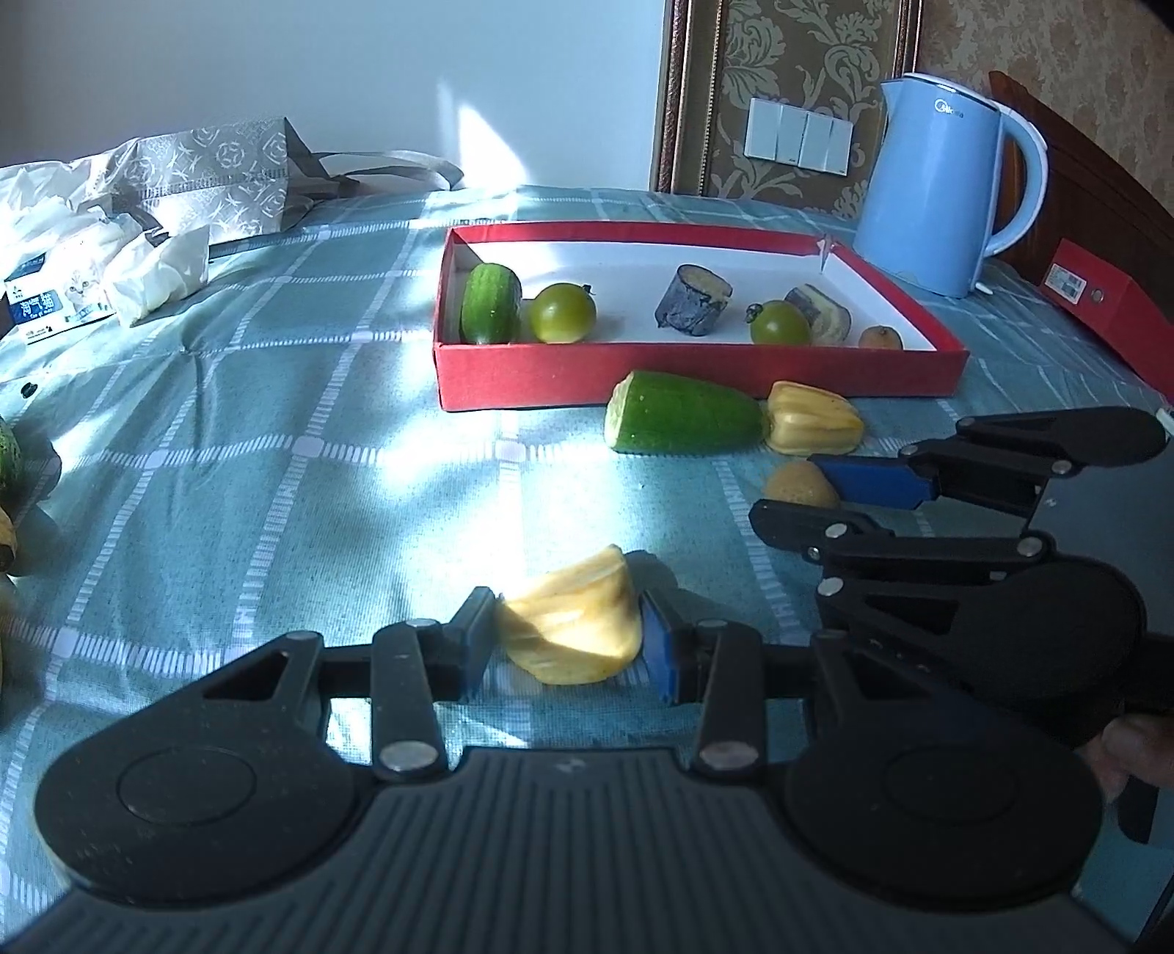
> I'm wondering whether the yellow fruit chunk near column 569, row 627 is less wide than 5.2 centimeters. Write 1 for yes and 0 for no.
1
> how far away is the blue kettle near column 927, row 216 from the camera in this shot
about 42.9 centimeters
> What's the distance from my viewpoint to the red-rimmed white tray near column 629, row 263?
about 38.7 centimeters
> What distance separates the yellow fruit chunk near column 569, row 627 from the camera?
about 13.3 centimeters
